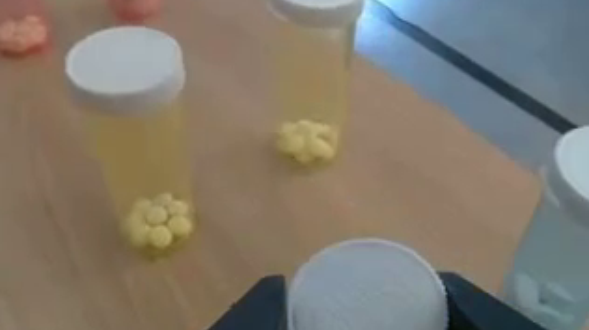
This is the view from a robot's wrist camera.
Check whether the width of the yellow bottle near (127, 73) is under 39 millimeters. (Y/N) Y
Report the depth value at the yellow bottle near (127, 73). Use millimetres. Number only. 135
